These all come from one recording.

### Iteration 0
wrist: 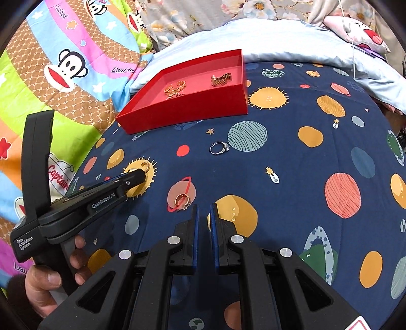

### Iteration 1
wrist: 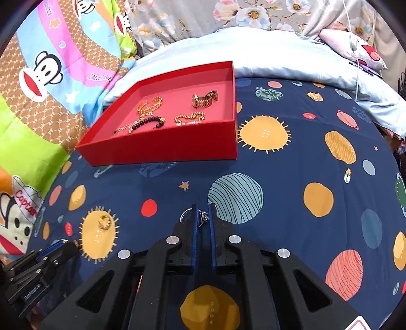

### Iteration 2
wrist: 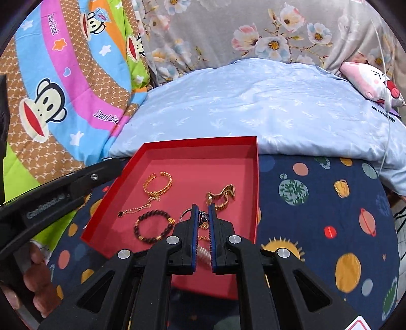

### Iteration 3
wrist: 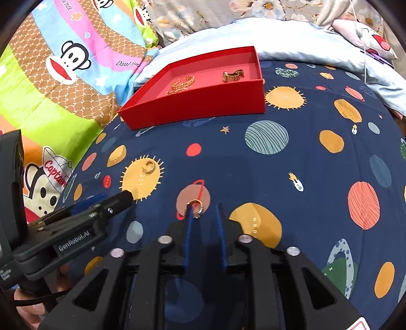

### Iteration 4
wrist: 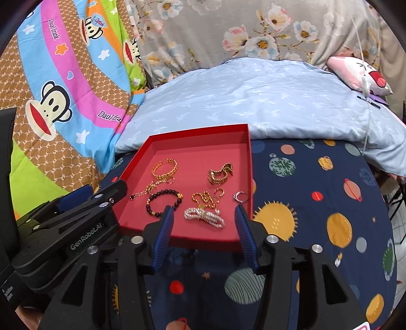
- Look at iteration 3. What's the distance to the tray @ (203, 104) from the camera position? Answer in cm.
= 19.7
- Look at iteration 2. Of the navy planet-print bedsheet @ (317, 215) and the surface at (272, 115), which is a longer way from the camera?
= surface at (272, 115)
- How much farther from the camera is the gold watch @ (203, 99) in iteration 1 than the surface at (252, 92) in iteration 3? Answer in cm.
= 8.4
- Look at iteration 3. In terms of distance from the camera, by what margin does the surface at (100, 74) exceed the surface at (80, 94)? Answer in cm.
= 8.4
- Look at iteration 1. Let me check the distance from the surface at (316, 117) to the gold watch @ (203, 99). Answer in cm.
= 18.7
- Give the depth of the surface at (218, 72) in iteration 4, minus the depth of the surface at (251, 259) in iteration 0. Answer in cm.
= 75.9
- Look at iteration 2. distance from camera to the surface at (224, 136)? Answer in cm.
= 30.9
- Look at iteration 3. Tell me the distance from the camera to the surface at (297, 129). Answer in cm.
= 15.7
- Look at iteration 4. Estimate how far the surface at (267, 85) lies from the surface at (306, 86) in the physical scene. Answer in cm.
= 17.9
